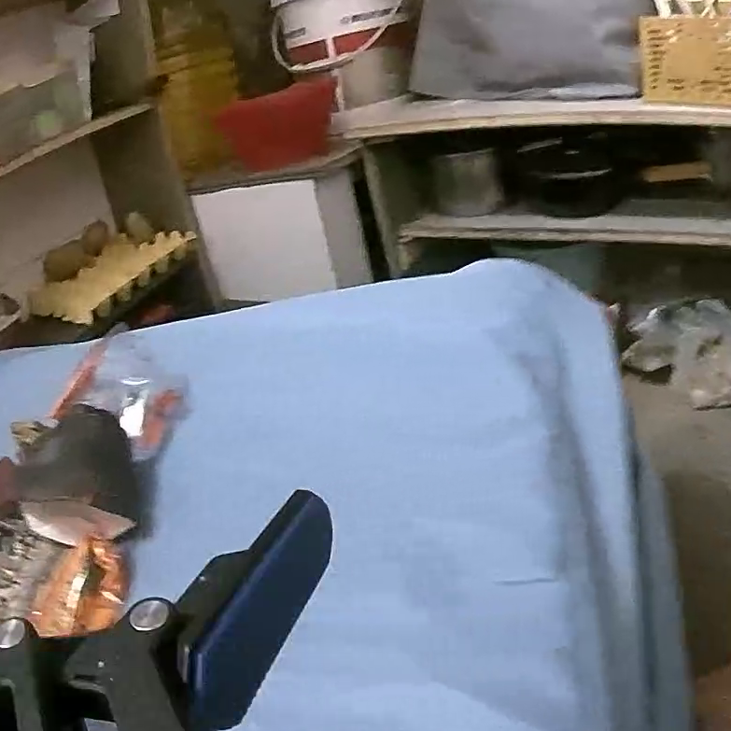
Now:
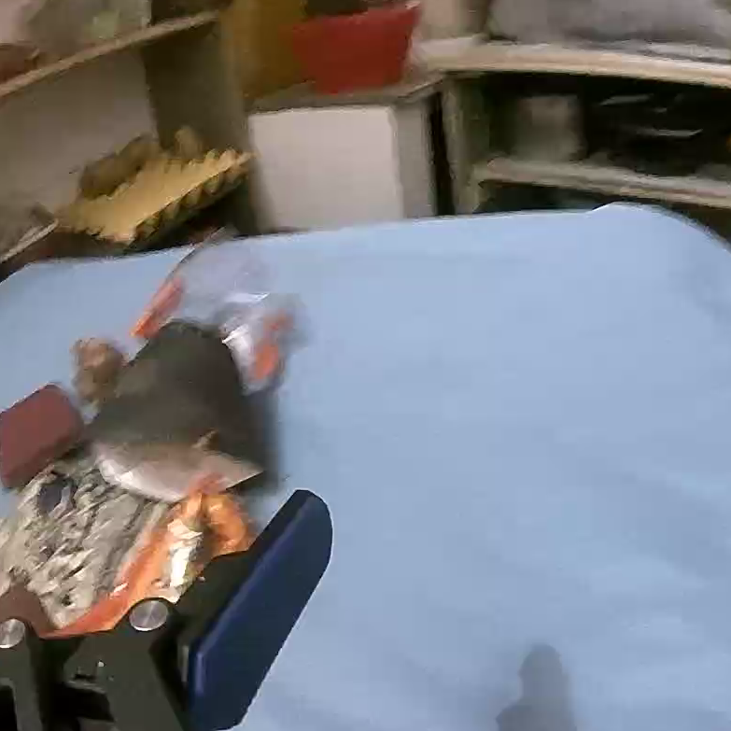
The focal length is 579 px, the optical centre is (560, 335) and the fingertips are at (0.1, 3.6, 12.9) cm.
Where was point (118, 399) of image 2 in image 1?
[38, 468]
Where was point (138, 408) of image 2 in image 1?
[51, 475]
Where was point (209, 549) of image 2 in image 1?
[94, 581]
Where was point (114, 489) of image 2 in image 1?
[37, 539]
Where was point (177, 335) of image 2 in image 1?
[79, 416]
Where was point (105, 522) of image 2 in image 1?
[32, 563]
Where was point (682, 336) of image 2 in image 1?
[486, 393]
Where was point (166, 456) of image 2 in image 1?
[72, 513]
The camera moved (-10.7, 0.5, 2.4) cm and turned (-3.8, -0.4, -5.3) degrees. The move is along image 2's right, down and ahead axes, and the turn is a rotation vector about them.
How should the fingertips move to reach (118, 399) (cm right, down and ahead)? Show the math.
Match in image 1: (38, 468)
Lens distortion: too large to triangulate
Depth by eye ≈ 20.3 cm
Right of the camera ≈ -20.0 cm
Down from the camera ≈ 2.9 cm
From the fingertips = (right, down, depth) - fingertips = (-20.0, 2.9, 20.3) - (0.1, 3.6, 12.9) = (-20.1, -0.7, 7.4) cm
Between the fingers? no
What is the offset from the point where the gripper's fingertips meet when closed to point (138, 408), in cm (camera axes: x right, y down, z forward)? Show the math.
Match in image 1: (51, 475)
Lens distortion: too large to triangulate
Depth by eye ≈ 20.0 cm
Right of the camera ≈ -18.3 cm
Down from the camera ≈ 3.2 cm
From the fingertips = (right, down, depth) - fingertips = (-18.3, 3.2, 20.0) - (0.1, 3.6, 12.9) = (-18.4, -0.4, 7.1) cm
Between the fingers? no
